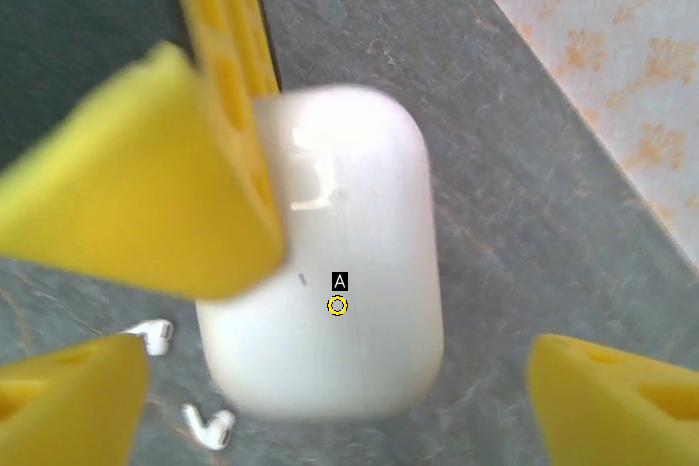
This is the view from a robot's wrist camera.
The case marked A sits 7 centimetres from the camera.
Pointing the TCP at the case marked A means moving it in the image up.
